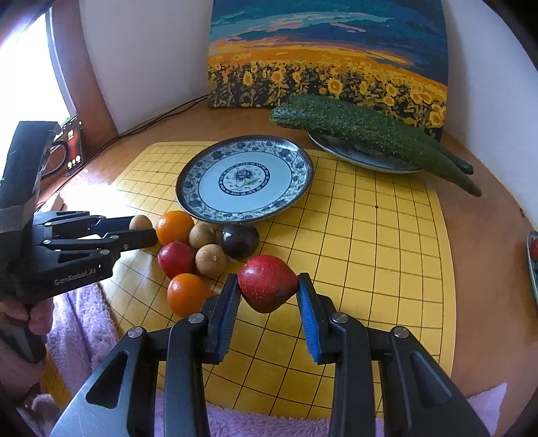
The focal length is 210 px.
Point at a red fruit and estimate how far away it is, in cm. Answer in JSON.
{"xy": [267, 283], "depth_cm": 10.1}
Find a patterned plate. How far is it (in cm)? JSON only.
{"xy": [304, 175], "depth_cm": 20.6}
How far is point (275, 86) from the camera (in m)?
0.333
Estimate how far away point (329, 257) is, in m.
0.160
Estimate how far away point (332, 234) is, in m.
0.173
